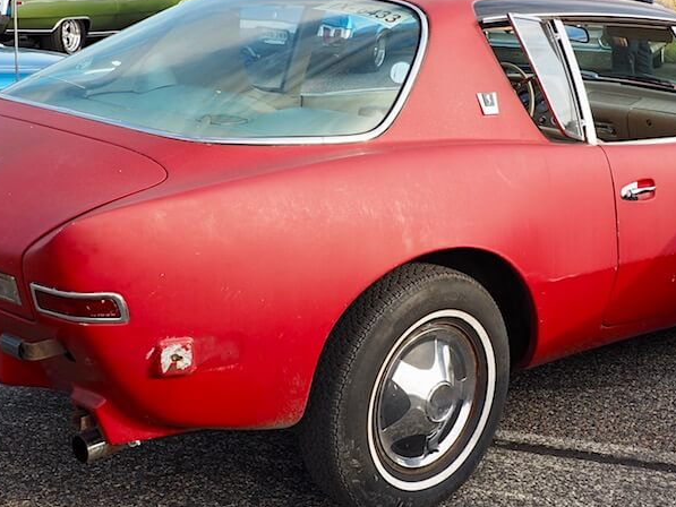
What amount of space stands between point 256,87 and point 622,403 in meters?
1.74

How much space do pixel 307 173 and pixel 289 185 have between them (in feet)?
0.25

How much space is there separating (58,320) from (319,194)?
69 centimetres

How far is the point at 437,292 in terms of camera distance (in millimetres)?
3081

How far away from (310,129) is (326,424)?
0.78m

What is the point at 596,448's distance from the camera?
3707mm

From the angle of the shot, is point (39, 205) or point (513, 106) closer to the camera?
point (39, 205)

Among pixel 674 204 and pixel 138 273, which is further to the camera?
pixel 674 204

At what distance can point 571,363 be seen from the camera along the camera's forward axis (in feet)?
14.7

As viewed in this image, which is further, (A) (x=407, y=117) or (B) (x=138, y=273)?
(A) (x=407, y=117)

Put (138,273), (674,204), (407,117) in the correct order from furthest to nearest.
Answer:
(674,204) → (407,117) → (138,273)

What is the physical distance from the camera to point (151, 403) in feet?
9.09

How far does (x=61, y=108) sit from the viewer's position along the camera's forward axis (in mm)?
3478

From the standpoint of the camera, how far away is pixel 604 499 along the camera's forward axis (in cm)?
335

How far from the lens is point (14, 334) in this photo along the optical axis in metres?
2.88

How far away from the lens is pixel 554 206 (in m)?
3.44

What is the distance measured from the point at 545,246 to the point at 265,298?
99 cm

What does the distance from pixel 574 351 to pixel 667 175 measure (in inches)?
25.9

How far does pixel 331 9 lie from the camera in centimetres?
363

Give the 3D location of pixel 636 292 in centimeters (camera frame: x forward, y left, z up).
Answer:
(379, -97, -13)

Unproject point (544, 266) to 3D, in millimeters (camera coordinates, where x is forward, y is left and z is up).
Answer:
(3419, -599, -38)

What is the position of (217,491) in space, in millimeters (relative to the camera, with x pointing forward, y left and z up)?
(3363, 336, -668)

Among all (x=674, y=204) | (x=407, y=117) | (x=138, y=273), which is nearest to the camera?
(x=138, y=273)
